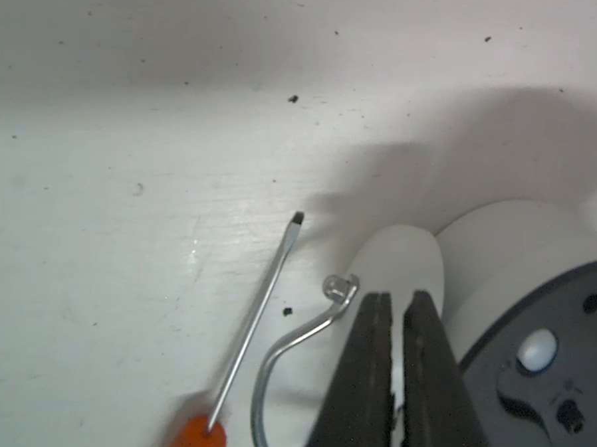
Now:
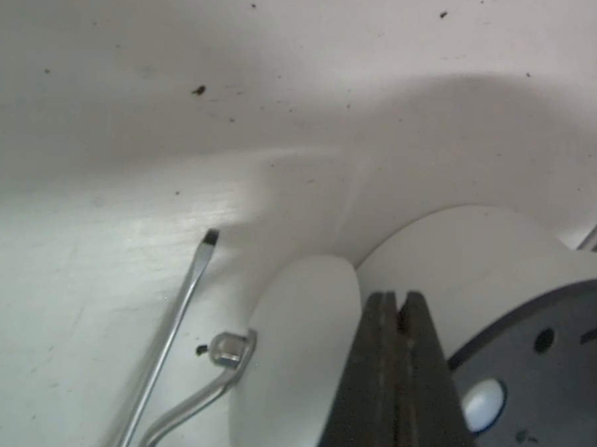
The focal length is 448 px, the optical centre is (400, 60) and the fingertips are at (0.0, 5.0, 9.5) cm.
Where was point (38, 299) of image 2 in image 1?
[171, 259]
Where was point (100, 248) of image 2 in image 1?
[216, 222]
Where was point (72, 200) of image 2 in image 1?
[198, 183]
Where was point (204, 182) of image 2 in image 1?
[294, 174]
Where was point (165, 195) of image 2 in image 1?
[264, 182]
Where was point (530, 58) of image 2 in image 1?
[564, 76]
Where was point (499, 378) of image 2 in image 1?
[552, 329]
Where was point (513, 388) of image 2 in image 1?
[564, 340]
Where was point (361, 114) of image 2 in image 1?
[418, 121]
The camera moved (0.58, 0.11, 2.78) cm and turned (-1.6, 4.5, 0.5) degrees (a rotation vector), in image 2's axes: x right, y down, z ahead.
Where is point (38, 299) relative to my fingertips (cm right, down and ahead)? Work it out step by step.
Same point in image 1: (171, 259)
Lens distortion: small
Corrected for the turn = (171, 259) rotated by (1.6, -4.5, -0.5) degrees = (130, 255)
Parallax in x = 130 − 38 = 92 px
Pixels from centre = 130 − 400 = -270 px
Depth = (focal length × move right − pixels from centre × move ahead) ÷ parallax = (448 × 0.58 − (-270) × 2.78) ÷ 92 = (259.84 − (-750.6)) ÷ 92 = 1010.44 ÷ 92 = 11.0 cm
Right of the camera ≈ -8.9 cm
Down from the camera ≈ 5.5 cm
From the fingertips = (right, down, depth) − fingertips = (-8.9, 5.5, 11.0) − (0.0, 5.0, 9.5) = (-8.9, 0.5, 1.5) cm
Would the fingertips close on that exact spot? no
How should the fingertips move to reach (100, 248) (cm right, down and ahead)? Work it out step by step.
Same point in image 1: (216, 222)
Lens distortion: small
Corrected for the turn = (216, 222) rotated by (1.6, -4.5, -0.5) degrees = (177, 215)
Parallax in x = 177 − 100 = 77 px
Pixels from centre = 177 − 400 = -223 px
Depth = (focal length × move right − pixels from centre × move ahead) ÷ parallax = (448 × 0.58 − (-223) × 2.78) ÷ 77 = (259.84 − (-619.94)) ÷ 77 = 879.78 ÷ 77 = 11.4 cm
Right of the camera ≈ -7.6 cm
Down from the camera ≈ 4.5 cm
From the fingertips = (right, down, depth) − fingertips = (-7.6, 4.5, 11.4) − (0.0, 5.0, 9.5) = (-7.6, -0.5, 1.9) cm
Would the fingertips close on that exact spot? no
